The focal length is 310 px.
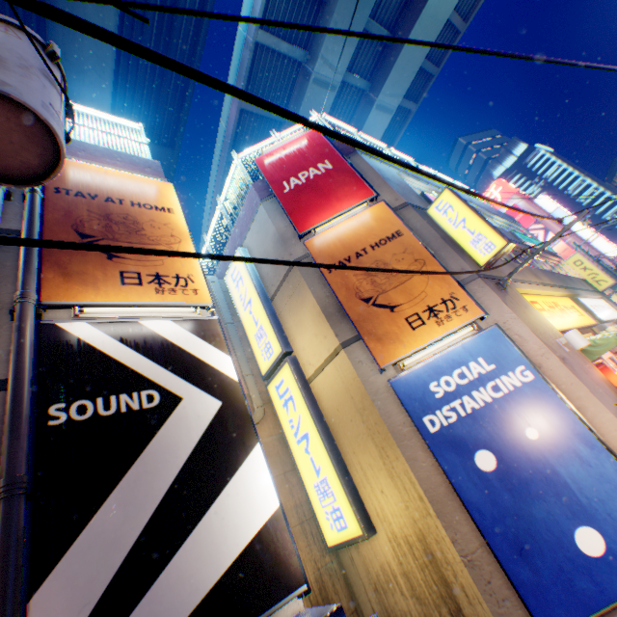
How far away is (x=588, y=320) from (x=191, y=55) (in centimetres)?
2383

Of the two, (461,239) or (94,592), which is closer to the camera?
(94,592)

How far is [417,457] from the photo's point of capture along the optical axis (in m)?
6.11

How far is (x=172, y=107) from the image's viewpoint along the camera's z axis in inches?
771

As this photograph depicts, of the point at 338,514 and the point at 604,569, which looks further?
the point at 338,514

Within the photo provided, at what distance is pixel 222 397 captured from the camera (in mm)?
4953

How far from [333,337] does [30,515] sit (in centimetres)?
592

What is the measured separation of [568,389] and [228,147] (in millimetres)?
22668

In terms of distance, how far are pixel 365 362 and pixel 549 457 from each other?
3680 mm

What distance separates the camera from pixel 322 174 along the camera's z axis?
1020cm

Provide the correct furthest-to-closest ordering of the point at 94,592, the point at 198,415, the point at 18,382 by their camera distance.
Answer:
the point at 198,415
the point at 18,382
the point at 94,592

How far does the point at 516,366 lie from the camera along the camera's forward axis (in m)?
6.26

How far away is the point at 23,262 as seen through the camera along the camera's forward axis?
4.69 metres

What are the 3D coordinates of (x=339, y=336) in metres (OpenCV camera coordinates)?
(0.78, 0.71, 7.65)

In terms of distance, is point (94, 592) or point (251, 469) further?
point (251, 469)

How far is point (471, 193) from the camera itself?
9.12 ft

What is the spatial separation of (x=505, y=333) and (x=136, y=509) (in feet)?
24.1

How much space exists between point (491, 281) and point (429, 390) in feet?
11.7

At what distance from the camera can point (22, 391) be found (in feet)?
11.9

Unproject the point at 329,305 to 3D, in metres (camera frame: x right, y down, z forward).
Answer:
(0.55, -0.09, 8.13)

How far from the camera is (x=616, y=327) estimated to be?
11891 mm

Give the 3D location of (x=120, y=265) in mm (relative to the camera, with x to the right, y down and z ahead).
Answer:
(-3494, -795, 5719)

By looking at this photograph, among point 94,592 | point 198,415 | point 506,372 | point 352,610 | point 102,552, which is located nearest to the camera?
point 94,592
